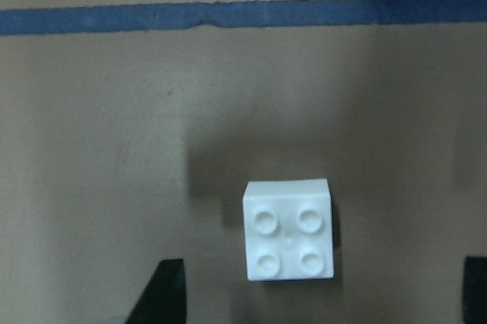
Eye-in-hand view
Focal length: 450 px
How much should the end effector move right or left, up or down, and forward or back to get to the block at pixel (287, 215)? [centimeters] 1.4cm left, 1.7cm up, 0.1cm forward.
